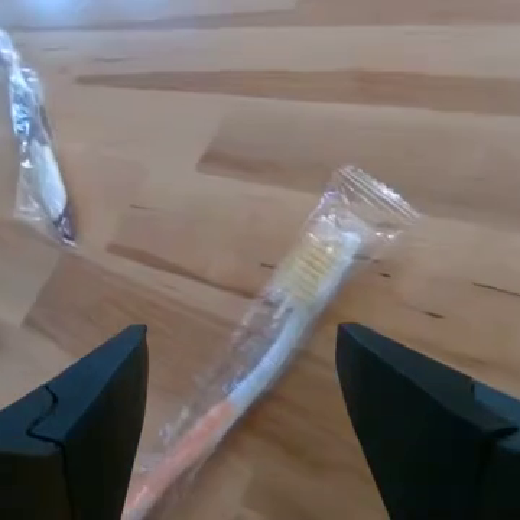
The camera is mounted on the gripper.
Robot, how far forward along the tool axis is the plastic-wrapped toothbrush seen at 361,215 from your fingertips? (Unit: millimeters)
Around 63 mm

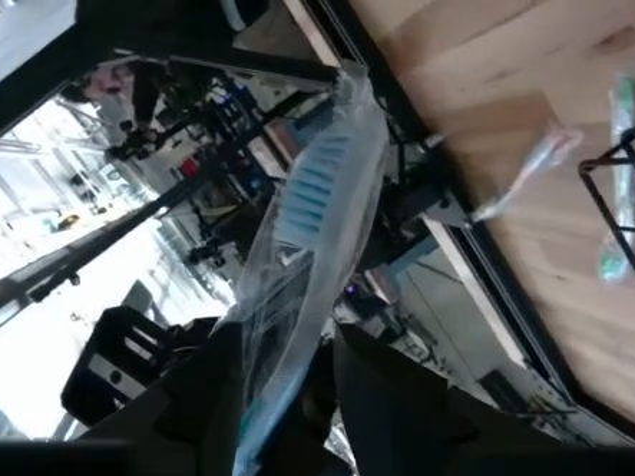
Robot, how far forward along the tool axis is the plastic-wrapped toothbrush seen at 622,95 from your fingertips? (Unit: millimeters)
Around 211 mm

